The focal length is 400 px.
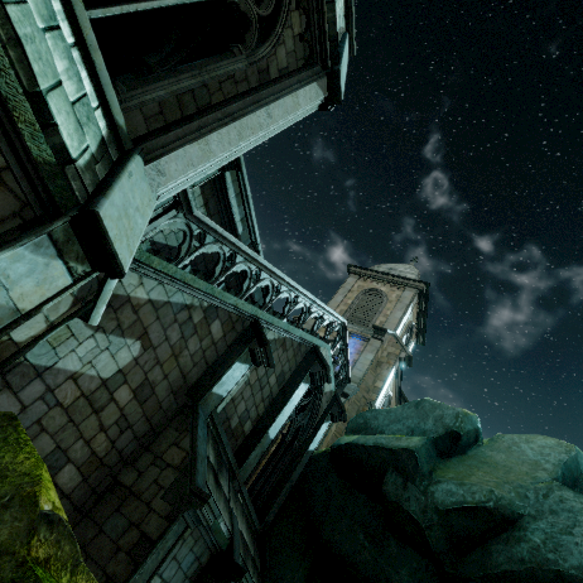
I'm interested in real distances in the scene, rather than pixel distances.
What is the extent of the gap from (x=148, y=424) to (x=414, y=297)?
21.5 m

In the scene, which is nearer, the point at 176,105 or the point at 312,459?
the point at 176,105

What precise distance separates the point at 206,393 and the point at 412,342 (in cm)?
2276

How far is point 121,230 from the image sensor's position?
4.15 m

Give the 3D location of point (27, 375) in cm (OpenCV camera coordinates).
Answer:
(-362, 114, 562)

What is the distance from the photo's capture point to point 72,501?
686 centimetres

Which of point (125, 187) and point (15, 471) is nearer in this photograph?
point (15, 471)

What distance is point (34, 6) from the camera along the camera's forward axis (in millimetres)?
3383

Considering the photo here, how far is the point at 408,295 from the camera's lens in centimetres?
2658

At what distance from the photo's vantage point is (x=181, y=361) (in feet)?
26.9

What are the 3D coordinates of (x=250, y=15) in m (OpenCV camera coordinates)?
(-0.70, -4.69, 6.53)

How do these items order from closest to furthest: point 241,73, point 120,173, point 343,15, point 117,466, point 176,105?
point 120,173
point 176,105
point 241,73
point 117,466
point 343,15

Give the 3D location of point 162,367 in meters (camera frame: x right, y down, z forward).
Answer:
(-2.46, 1.43, 7.80)

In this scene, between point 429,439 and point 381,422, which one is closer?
point 429,439

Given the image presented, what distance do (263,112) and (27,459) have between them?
5844mm

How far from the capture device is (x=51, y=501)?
10.5 ft

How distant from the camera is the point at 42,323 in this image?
4868 mm

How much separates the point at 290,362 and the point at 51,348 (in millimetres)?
7531

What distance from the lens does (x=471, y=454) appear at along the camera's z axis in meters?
11.1

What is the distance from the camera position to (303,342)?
501 inches

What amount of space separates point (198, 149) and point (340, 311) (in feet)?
70.1

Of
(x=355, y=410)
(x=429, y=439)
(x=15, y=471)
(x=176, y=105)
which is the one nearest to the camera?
(x=15, y=471)

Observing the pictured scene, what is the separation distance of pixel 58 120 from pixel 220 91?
340 cm
